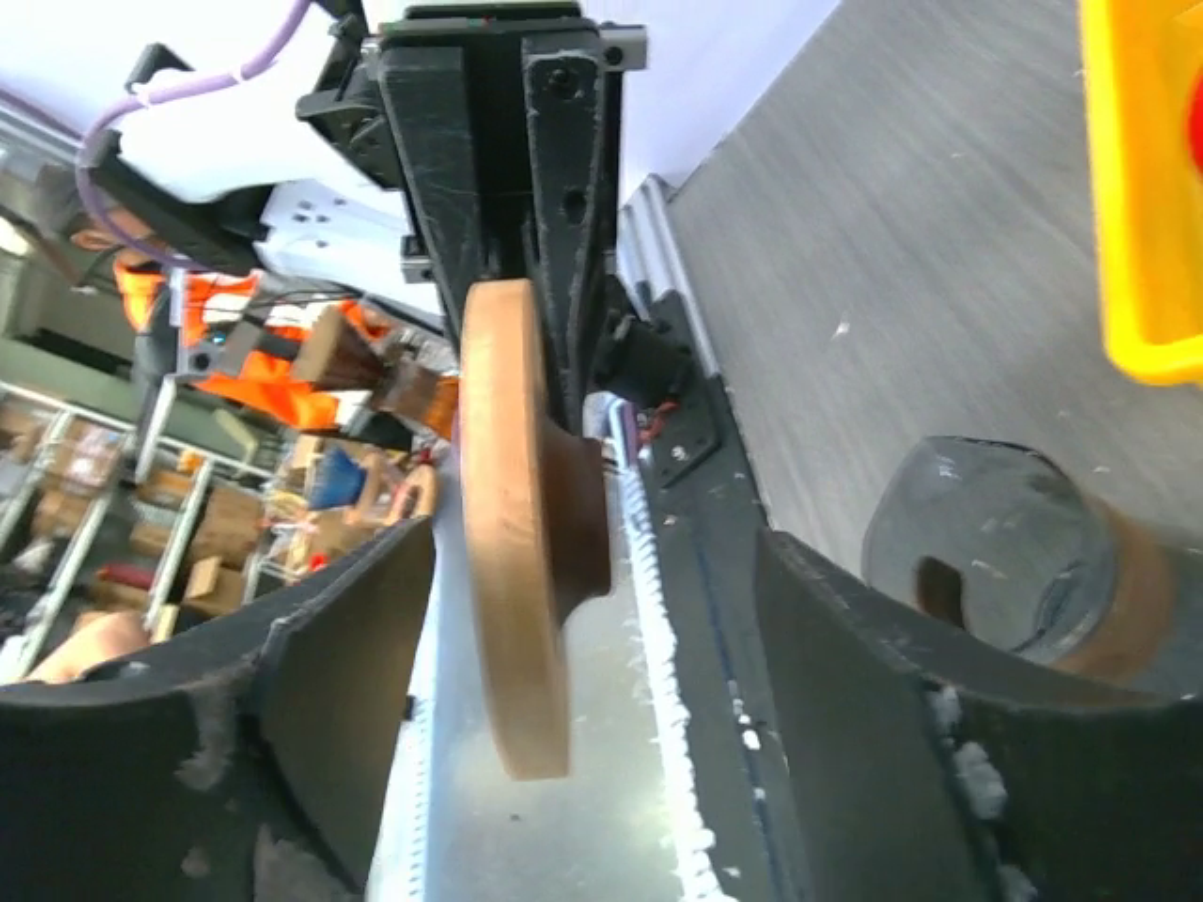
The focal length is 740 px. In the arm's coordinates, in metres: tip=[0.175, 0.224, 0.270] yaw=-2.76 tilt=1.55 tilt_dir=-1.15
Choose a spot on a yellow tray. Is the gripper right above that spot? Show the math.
Yellow tray: at (1141, 46)
Going straight down, the gripper lands at: (590, 539)
Error right in the image ~ 0.136 m
Error up in the image ~ 0.283 m
Image right, in the arm's axes = (cos(yaw), sin(yaw)) = (cos(-2.76), sin(-2.76)) = (-0.928, -0.372)
Image up, in the arm's axes = (-sin(yaw), cos(yaw)) = (0.372, -0.928)
Move = error right * image right + error up * image up = 0.136 * (-0.928, -0.372) + 0.283 * (0.372, -0.928) = (-0.021, -0.313) m
Target = tip + move = (0.175, 0.224) + (-0.021, -0.313) = (0.154, -0.089) m
Distance to move = sqrt((-0.021)**2 + (-0.313)**2) = 0.314 m
Lined up (within 0.02 m)? 0.314 >= 0.02, so no
